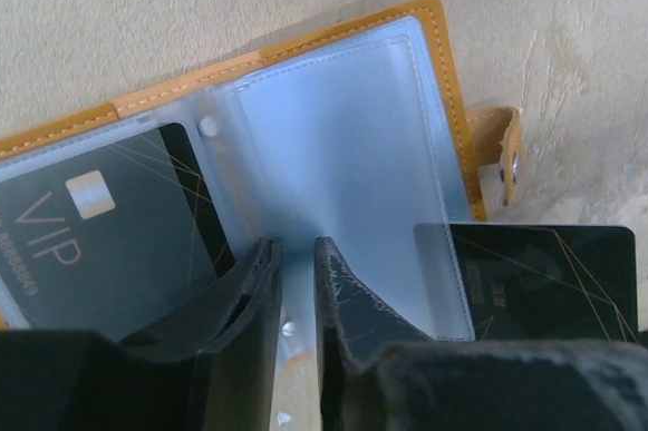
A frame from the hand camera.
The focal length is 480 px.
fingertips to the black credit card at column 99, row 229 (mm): 57
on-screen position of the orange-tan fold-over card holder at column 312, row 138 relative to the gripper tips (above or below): above
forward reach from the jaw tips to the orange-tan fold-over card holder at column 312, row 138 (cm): 2.1
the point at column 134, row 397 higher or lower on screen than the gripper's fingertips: lower
